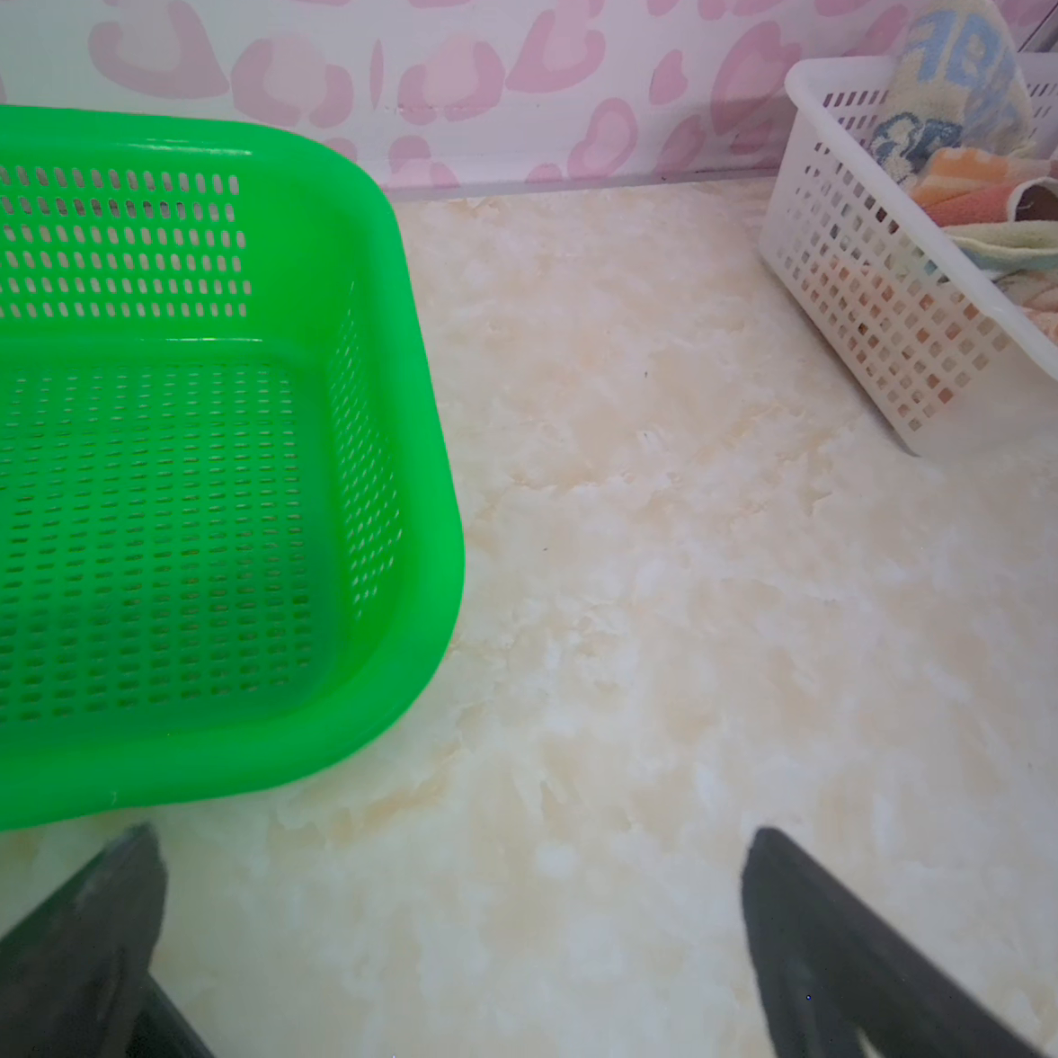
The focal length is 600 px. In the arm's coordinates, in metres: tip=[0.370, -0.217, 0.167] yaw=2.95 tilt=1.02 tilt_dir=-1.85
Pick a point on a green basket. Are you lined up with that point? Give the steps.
Green basket: pixel (34, 531)
Going straight down, the gripper lands at: (378, 895)
Gap right in the image ≈ -0.158 m
Gap up in the image ≈ 0.129 m
Image right, in the arm's axes = (cos(yaw), sin(yaw)) = (cos(2.95), sin(2.95)) = (-0.982, 0.190)
Image up, in the arm's axes = (-sin(yaw), cos(yaw)) = (-0.190, -0.982)
Move = gap right * image right + gap up * image up = -0.158 * (-0.982, 0.190) + 0.129 * (-0.190, -0.982) = (0.131, -0.157) m
Goal = tip + move = (0.370, -0.217) + (0.131, -0.157) = (0.501, -0.374) m
Length of the move = sqrt(0.131^2 + (-0.157)^2) = 0.204 m
Lined up (within 0.02 m)? 0.204 >= 0.02, so no
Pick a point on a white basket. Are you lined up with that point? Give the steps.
White basket: pixel (969, 381)
Going straight down, the gripper lands at: (378, 895)
Gap right in the image ≈ 0.300 m
Gap up in the image ≈ 0.220 m
Image right, in the arm's axes = (cos(yaw), sin(yaw)) = (cos(2.95), sin(2.95)) = (-0.982, 0.190)
Image up, in the arm's axes = (-sin(yaw), cos(yaw)) = (-0.190, -0.982)
Move = gap right * image right + gap up * image up = 0.300 * (-0.982, 0.190) + 0.220 * (-0.190, -0.982) = (-0.336, -0.159) m
Goal = tip + move = (0.370, -0.217) + (-0.336, -0.159) = (0.034, -0.376) m
Length of the move = sqrt((-0.336)^2 + (-0.159)^2) = 0.372 m
Lined up (within 0.02 m)? 0.372 >= 0.02, so no
